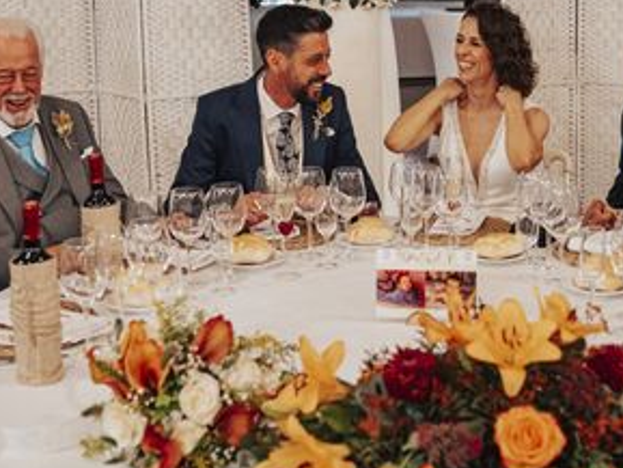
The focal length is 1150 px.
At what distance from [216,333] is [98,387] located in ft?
1.26

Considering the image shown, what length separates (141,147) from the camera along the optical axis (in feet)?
16.9

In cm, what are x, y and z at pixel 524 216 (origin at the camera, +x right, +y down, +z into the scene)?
(48, -4, 257)

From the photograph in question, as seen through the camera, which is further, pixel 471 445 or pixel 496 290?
pixel 496 290

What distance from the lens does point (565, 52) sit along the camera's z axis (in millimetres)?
5637

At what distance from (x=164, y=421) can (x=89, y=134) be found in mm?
1871

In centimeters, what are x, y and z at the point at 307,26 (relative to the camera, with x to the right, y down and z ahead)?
(-1, -65, 357)

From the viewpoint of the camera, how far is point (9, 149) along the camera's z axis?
3.09 meters

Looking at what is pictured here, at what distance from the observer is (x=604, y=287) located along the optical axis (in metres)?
2.30

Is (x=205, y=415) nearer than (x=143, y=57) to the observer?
Yes

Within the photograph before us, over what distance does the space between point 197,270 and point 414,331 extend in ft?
2.08

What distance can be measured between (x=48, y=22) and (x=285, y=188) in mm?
2927

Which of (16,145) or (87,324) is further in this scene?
(16,145)

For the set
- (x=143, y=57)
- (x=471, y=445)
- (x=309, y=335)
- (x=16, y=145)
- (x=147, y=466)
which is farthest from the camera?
(x=143, y=57)

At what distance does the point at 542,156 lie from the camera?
3.77m

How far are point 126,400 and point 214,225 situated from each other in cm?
97

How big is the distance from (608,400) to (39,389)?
3.26ft

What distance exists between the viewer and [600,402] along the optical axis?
1377 millimetres

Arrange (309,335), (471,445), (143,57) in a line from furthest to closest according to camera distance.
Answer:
(143,57) → (309,335) → (471,445)

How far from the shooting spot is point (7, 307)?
93.1 inches

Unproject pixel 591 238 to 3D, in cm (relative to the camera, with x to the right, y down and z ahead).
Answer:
(56, 1, 228)

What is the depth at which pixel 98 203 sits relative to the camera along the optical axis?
224 centimetres

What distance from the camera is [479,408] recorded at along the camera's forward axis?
139 centimetres
